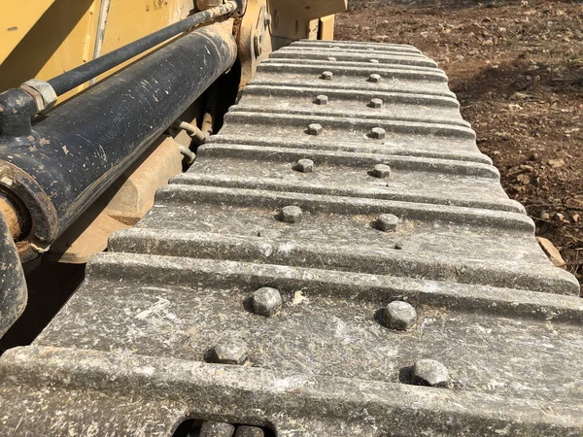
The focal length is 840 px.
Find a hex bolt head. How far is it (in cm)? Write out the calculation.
Pixel: (429, 373)
Opposite edges: (413, 371), (448, 376)
Size in pixels = sqrt((448 - 413)**2 + (376 - 371)**2) = 35 px
Real size ~ 3.1 cm
Depth = focal length * real size / size in pixels = 840 * 3.1 / 35 = 74.4 cm
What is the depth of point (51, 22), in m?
0.960
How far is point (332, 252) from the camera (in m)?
0.878
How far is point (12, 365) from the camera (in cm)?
71.0
